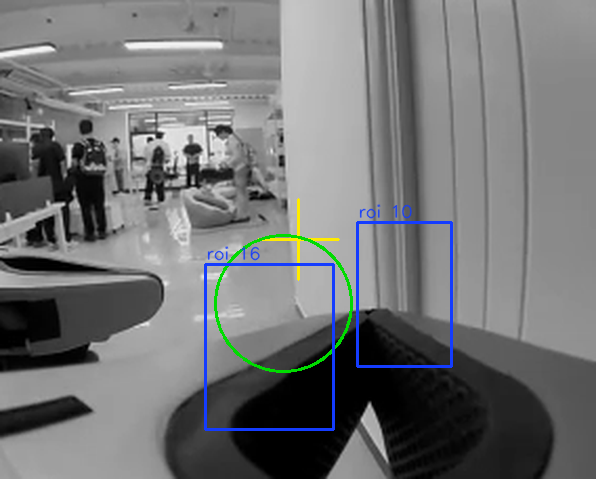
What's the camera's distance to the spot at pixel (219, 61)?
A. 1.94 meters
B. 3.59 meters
B
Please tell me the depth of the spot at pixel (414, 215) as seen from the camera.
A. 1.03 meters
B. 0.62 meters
B
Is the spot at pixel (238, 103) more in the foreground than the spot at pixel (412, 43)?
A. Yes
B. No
B
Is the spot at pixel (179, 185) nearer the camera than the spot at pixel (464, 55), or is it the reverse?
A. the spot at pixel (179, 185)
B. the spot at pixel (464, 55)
B
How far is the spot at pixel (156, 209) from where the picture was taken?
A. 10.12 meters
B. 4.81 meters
B
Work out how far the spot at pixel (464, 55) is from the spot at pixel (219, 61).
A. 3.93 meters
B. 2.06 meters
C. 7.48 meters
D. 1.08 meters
A
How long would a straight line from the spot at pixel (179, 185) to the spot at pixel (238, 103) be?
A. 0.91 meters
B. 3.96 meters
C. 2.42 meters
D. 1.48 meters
D
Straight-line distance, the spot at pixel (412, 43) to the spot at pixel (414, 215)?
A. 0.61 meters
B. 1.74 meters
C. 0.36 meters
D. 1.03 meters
C
